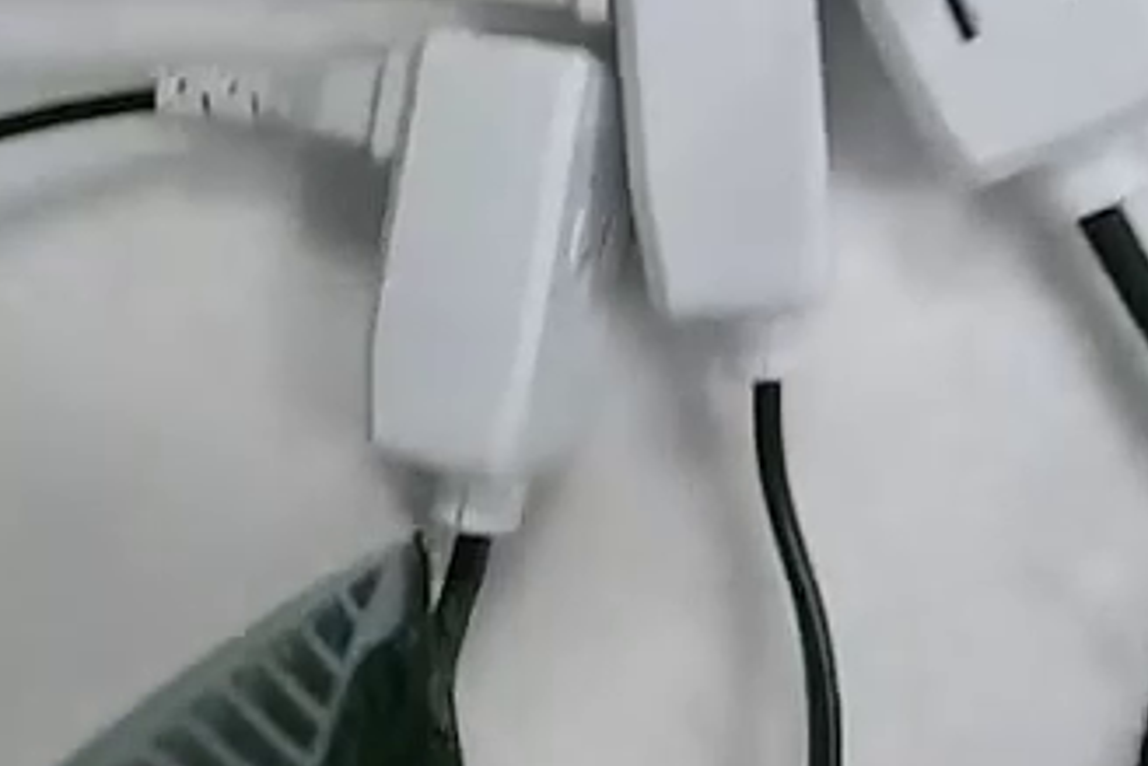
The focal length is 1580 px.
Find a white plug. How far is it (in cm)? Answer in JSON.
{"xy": [505, 222], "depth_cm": 16.8}
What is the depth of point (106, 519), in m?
0.212
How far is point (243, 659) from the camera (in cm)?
10.5
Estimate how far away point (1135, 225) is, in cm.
18.3
